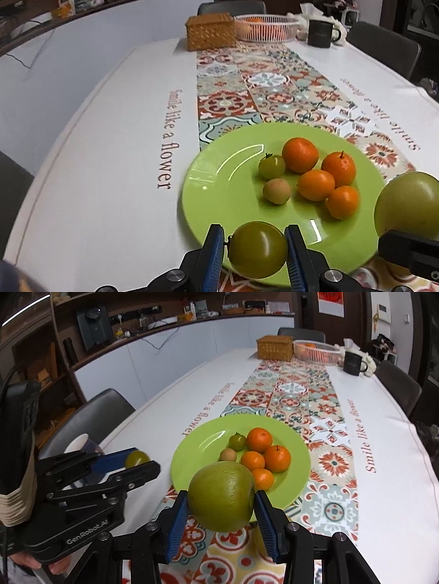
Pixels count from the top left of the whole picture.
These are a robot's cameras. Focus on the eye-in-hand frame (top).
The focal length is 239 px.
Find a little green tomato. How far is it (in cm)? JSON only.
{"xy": [272, 167], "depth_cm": 25.0}
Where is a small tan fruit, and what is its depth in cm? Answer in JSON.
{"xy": [277, 190], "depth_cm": 23.1}
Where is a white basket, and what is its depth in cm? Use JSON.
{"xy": [267, 27], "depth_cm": 69.0}
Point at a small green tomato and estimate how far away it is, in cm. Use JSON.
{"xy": [258, 249], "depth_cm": 10.2}
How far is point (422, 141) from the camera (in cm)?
34.2
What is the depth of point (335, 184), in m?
0.245
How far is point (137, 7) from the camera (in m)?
1.261
